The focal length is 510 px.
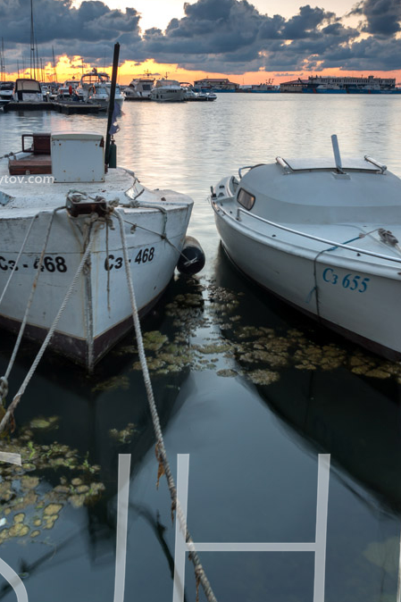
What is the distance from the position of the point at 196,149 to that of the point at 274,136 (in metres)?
16.1

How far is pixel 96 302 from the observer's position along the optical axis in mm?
8033

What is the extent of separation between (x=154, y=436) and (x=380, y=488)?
9.85 ft

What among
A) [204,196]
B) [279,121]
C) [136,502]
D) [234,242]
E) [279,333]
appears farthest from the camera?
[279,121]

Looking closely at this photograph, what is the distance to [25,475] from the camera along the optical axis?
605 cm

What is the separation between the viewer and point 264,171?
11.8 meters

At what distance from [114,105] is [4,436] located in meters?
9.03

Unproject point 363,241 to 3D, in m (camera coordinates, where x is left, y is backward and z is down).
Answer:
(-2.89, -9.10, -1.06)

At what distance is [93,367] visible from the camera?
8.36 meters

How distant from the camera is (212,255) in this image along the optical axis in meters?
15.0

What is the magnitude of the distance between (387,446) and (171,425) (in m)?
3.00

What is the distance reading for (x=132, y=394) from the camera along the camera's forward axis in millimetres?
7899

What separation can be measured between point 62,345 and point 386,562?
18.8ft

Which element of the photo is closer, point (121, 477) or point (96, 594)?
point (96, 594)

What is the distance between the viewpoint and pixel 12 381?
26.8 ft

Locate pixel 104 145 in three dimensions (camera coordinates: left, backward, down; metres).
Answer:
(2.07, -11.03, -3.38)

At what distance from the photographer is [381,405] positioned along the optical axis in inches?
305

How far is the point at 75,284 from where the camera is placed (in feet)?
24.3

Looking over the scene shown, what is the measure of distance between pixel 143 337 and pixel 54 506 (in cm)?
438

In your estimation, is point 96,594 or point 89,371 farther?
point 89,371

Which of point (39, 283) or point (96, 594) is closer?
point (96, 594)

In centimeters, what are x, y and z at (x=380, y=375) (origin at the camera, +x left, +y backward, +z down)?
(-298, -843, 123)

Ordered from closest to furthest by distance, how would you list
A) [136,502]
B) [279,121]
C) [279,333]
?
1. [136,502]
2. [279,333]
3. [279,121]
